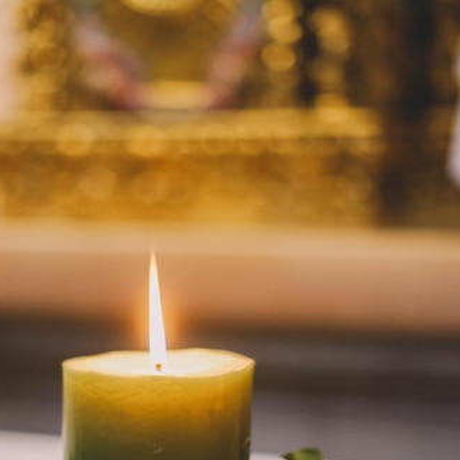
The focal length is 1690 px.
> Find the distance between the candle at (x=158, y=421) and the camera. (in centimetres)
65.8
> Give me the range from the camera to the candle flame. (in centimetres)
67.9
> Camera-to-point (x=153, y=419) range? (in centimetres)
65.8
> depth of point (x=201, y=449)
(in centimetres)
66.4
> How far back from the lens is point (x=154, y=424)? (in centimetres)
65.8
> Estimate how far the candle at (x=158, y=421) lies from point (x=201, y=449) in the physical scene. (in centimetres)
2.1
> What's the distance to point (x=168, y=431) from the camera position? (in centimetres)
65.9
